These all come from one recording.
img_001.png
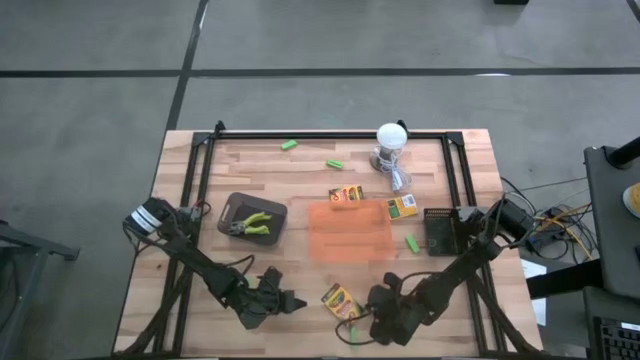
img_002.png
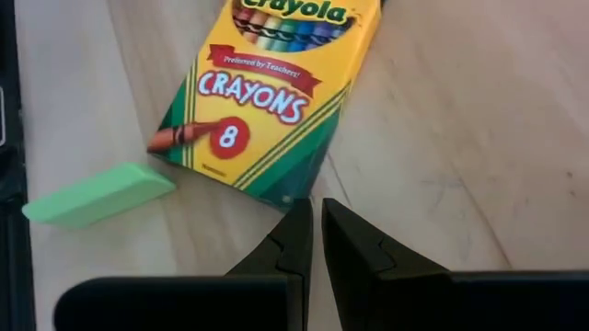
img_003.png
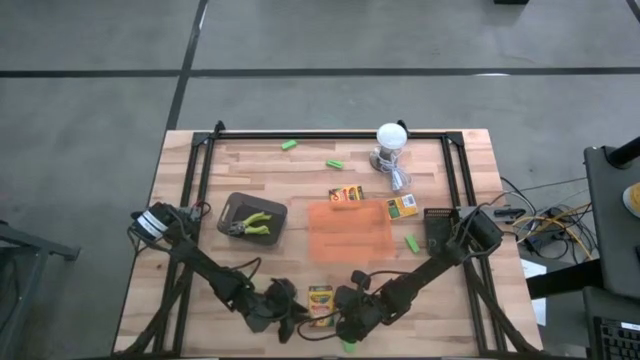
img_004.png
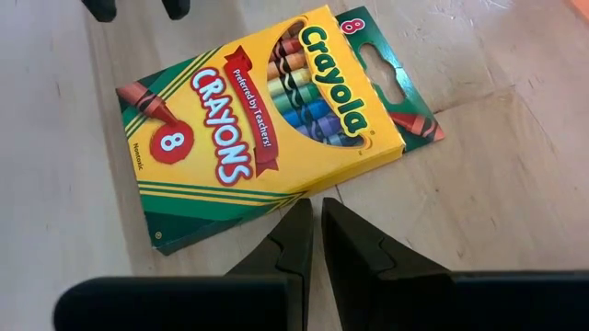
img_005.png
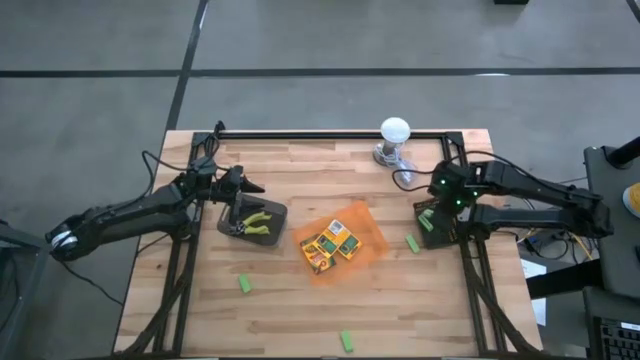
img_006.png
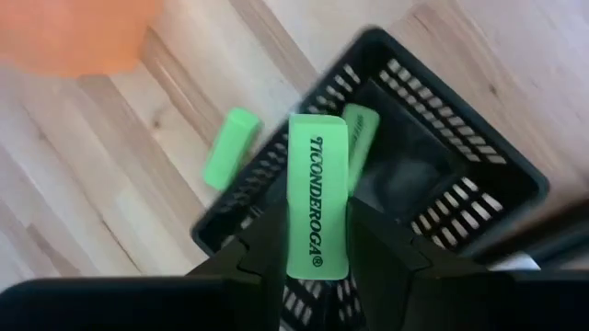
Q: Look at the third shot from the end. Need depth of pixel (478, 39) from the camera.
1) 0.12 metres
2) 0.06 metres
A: 1)
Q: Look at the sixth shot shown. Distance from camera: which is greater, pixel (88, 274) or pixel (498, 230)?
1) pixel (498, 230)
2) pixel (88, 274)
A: 2)
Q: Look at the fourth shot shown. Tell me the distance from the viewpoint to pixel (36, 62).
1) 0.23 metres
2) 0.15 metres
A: 2)
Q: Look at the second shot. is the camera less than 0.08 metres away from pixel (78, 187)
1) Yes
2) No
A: 2)
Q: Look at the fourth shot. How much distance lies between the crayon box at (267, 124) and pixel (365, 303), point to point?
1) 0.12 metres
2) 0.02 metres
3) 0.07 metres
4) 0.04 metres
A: 3)
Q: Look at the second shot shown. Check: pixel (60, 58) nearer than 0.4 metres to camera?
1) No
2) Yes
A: 2)
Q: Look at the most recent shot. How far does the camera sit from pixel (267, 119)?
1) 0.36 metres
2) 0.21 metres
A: 2)
